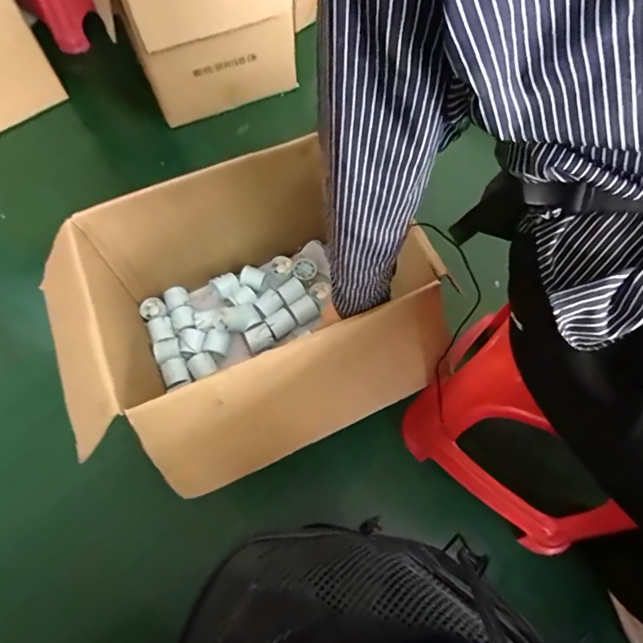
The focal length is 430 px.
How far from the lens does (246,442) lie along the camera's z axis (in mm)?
638

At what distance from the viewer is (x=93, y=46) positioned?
5.041 ft

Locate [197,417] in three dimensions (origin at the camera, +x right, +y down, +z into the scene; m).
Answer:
(-0.173, 0.134, 0.607)

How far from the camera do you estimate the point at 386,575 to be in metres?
0.270

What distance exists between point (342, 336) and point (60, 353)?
498 mm

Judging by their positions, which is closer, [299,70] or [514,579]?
[514,579]

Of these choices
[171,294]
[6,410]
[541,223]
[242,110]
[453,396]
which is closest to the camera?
[541,223]

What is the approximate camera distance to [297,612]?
0.265 meters

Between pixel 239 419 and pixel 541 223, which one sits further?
pixel 239 419

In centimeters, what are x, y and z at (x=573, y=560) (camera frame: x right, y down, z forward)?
(47.6, 45.2, 82.3)

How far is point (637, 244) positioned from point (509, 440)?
0.748 metres

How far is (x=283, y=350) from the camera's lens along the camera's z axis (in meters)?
0.613

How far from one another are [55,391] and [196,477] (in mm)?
834

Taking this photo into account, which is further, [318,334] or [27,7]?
[27,7]

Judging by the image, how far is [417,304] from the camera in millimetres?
653

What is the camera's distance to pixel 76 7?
1.500 m

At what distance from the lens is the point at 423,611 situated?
0.249 m

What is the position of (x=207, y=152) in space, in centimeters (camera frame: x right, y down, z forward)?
(-34.2, -50.4, 130.1)

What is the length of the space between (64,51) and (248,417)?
1585 millimetres

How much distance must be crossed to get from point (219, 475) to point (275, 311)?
0.420 m

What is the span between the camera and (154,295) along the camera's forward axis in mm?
981

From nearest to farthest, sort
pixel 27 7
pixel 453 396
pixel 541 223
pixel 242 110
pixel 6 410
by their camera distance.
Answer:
pixel 541 223, pixel 453 396, pixel 6 410, pixel 242 110, pixel 27 7

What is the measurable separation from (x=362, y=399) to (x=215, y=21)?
1090 millimetres
